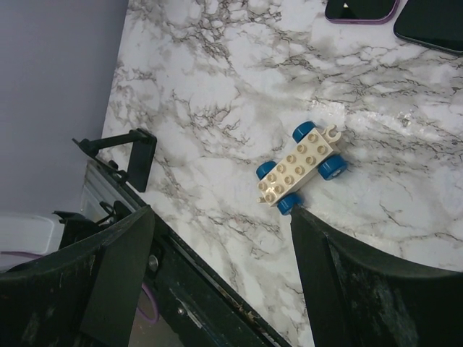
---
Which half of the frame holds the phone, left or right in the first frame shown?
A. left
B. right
B
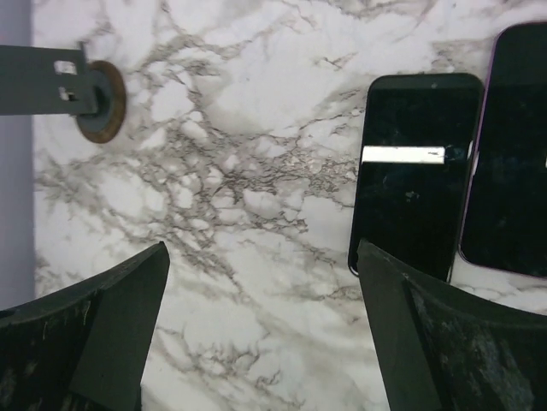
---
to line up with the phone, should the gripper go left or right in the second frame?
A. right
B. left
A
